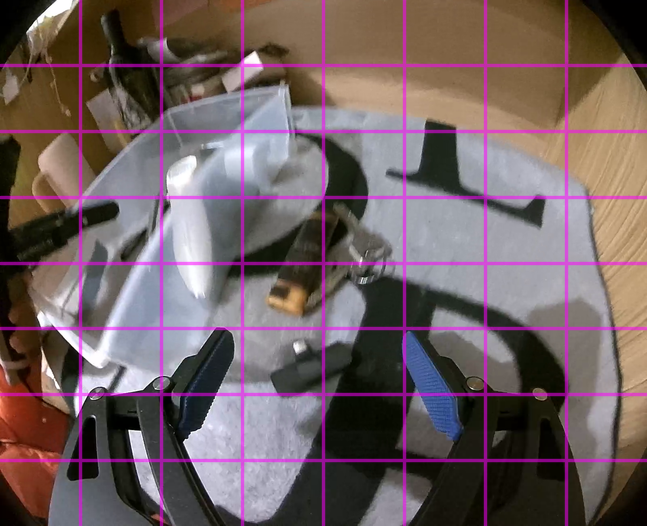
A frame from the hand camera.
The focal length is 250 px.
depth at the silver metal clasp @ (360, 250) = 17.0 centimeters.
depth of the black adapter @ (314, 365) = 12.7 centimeters.
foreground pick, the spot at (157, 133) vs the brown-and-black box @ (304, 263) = The brown-and-black box @ (304, 263).
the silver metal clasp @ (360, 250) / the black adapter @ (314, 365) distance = 8.3 centimeters.
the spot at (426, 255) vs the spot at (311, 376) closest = The spot at (311, 376).
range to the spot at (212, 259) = 15.0 centimeters.
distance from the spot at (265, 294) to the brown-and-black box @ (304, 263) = 3.2 centimeters.
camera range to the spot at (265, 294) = 16.0 centimeters.
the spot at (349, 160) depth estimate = 23.2 centimeters.
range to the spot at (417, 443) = 9.9 centimeters.
